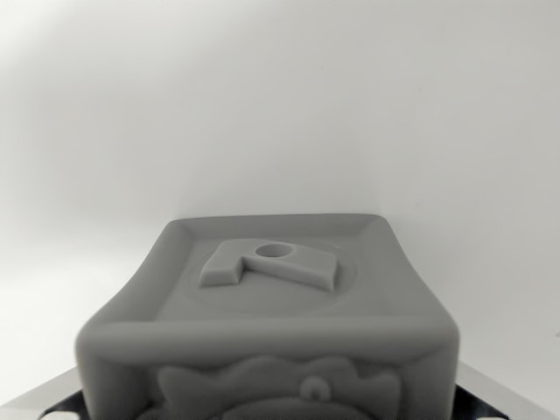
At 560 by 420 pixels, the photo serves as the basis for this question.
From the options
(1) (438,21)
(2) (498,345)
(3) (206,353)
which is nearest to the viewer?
(3) (206,353)

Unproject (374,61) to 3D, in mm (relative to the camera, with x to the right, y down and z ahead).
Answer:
(20, -34, 102)

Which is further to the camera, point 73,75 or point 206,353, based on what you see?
point 73,75

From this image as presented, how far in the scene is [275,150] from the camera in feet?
0.355

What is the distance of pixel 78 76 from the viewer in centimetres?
10.4

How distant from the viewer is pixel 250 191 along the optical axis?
11.1cm

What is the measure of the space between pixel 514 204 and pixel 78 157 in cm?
10.9

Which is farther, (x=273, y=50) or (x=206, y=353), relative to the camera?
(x=273, y=50)

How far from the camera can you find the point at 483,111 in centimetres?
10.5

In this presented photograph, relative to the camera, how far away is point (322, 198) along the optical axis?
11.1cm

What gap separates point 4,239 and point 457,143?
116 millimetres

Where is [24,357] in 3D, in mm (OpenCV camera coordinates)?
(-73, 41, 125)

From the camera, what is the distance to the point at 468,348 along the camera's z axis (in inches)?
4.84

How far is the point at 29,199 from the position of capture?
11.2 cm

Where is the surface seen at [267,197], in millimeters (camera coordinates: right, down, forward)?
(-5, -4, 111)

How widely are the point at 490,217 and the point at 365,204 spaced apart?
1.25 inches

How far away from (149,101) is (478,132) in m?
0.079

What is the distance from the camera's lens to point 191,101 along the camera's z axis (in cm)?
10.5

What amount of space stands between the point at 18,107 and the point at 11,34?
1.6 centimetres

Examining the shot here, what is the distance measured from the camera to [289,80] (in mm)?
104

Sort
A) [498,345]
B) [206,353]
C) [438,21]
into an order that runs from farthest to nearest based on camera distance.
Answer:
[498,345]
[438,21]
[206,353]

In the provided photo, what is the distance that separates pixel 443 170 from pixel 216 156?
0.056 m
